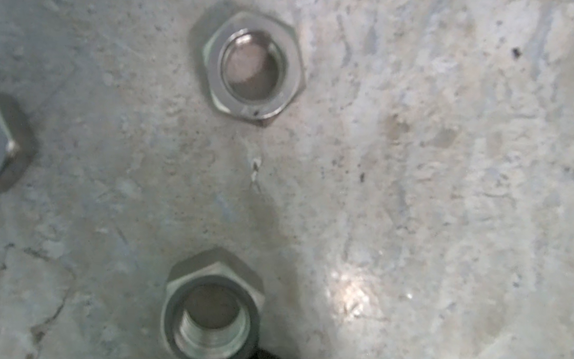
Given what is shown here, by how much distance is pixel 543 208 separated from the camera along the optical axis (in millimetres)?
102

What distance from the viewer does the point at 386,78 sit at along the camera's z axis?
0.09m

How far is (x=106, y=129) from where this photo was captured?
82mm

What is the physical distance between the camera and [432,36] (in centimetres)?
9.1

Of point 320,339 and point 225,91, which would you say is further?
point 320,339

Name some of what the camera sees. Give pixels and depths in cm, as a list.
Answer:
- desk (521,126): 9.8 cm

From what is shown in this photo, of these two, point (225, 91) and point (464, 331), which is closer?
point (225, 91)

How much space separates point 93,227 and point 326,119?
0.209ft

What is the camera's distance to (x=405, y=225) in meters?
0.10

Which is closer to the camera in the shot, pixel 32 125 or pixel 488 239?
pixel 32 125

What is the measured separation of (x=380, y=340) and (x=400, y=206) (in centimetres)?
3.5

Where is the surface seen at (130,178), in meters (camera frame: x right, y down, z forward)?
(-0.039, 0.000, 0.085)

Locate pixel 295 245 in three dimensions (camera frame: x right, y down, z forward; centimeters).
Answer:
(0.2, 1.6, 9.4)

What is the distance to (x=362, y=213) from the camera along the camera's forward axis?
95 millimetres

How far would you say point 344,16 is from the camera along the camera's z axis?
0.09 meters

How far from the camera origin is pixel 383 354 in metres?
0.10

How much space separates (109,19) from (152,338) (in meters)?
0.08

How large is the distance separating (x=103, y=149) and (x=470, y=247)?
9.8cm
